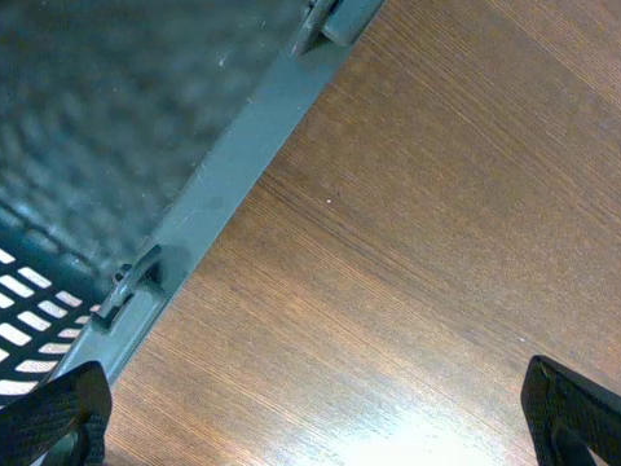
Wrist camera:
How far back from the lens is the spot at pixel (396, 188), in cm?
40.9 centimeters.
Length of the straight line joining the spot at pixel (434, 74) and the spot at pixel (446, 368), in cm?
29.4 centimeters
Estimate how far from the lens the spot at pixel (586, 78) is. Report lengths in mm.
408 millimeters or so.
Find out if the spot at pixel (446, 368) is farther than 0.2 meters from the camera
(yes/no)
Yes
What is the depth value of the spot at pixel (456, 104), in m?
It's 0.404 meters away.
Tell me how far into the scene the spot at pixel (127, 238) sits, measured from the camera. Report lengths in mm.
That's 372 millimeters.
